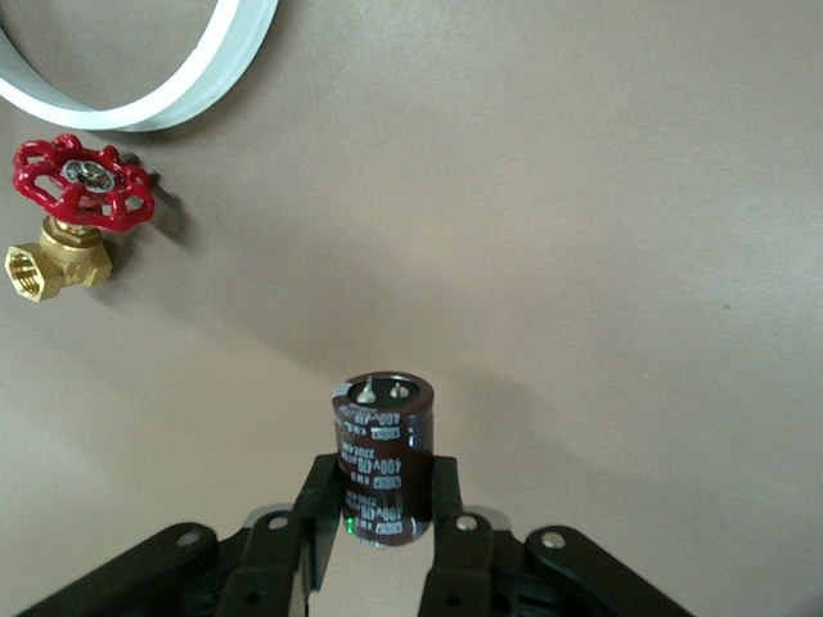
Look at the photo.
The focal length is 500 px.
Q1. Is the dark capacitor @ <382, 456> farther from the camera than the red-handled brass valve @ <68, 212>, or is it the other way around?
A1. The red-handled brass valve

